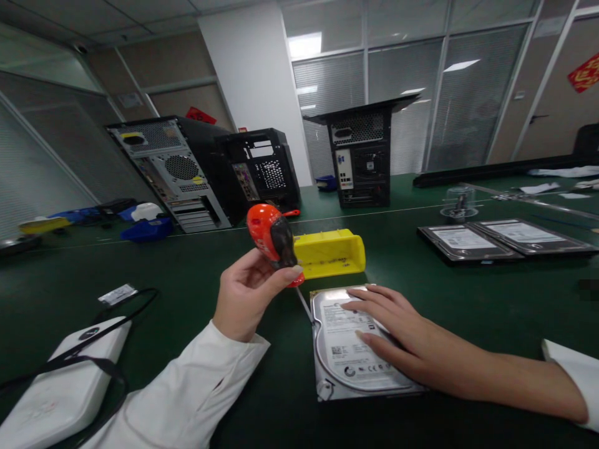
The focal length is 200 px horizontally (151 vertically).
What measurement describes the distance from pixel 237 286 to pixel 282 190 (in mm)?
535

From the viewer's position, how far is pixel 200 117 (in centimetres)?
280.5

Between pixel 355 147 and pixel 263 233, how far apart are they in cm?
54.9

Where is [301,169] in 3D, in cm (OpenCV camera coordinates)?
(4.4, -111.5, 297.9)

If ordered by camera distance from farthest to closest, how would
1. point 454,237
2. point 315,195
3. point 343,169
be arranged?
point 315,195 > point 343,169 > point 454,237

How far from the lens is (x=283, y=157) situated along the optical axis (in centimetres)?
60.2

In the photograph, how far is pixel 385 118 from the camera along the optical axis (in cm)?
49.2

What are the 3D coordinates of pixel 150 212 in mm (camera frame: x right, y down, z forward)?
(-695, -75, 952)

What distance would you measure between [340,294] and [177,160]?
606 millimetres

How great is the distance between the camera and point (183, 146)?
0.530 meters

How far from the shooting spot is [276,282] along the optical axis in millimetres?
163

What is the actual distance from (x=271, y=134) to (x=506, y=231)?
63.0 cm

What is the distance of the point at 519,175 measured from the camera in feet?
2.551

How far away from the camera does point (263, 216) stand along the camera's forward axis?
0.475 feet

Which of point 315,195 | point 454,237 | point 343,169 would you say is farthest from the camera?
point 315,195

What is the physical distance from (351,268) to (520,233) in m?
0.330

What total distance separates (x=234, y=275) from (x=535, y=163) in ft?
4.301

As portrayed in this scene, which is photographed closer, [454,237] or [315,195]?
[454,237]

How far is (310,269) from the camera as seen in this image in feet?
1.206

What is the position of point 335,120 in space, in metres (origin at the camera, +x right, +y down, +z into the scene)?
(0.098, -0.377, 0.523)

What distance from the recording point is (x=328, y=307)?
259mm
